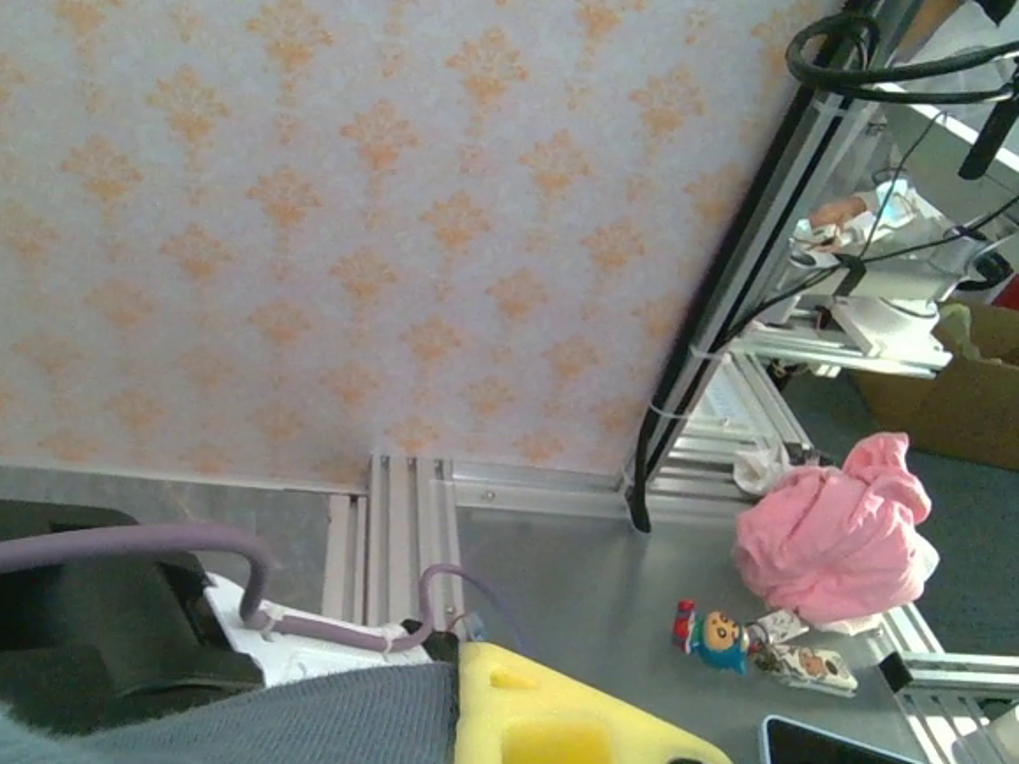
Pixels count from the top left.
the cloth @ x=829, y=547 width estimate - 18.7 cm.
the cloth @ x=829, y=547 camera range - 64.5 cm.
